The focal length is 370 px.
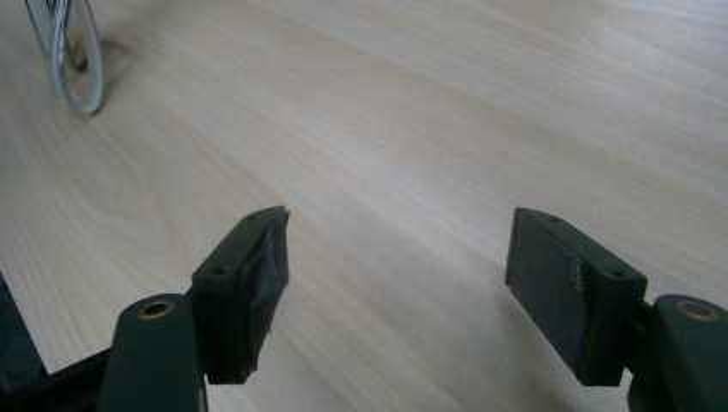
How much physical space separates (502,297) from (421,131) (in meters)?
0.073

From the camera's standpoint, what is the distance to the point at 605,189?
0.413ft

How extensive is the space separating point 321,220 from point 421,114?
0.062 meters

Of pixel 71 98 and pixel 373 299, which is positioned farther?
pixel 71 98

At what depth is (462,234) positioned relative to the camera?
0.131 metres

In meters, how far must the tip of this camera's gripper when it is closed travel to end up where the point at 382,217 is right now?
0.029

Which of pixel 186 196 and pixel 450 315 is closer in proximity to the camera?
pixel 450 315

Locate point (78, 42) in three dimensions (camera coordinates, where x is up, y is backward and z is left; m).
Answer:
(0.105, -0.236, 0.182)

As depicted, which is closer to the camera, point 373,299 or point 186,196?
point 373,299

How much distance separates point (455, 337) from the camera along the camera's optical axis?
4.61 inches

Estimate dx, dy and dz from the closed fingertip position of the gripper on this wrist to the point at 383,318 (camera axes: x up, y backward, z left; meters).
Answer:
(-0.031, -0.013, 0.002)

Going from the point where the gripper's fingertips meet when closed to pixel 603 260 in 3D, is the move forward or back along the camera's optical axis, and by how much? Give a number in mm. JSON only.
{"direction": "back", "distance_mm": 43}

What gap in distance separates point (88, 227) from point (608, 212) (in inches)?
8.62

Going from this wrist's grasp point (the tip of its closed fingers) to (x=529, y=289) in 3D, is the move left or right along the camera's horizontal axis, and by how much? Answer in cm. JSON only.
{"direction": "right", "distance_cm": 3.0}

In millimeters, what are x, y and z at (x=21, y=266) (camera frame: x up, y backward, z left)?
(-29, -176, 162)

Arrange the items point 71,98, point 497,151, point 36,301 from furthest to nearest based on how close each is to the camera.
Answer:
1. point 71,98
2. point 36,301
3. point 497,151

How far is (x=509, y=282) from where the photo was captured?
119 mm

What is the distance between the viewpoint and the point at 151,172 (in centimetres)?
18.2

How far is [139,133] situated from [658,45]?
242 mm

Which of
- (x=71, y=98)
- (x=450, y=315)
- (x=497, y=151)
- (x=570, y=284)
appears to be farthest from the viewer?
(x=71, y=98)

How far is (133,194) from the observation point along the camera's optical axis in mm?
179

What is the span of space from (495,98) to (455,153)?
0.030m

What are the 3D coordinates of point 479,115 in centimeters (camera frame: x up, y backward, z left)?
(3.6, -15.1, -4.7)

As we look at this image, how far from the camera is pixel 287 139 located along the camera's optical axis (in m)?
0.170

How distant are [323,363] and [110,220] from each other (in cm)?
12.6

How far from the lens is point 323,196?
15.2 centimetres

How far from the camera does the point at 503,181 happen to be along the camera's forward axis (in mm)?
136
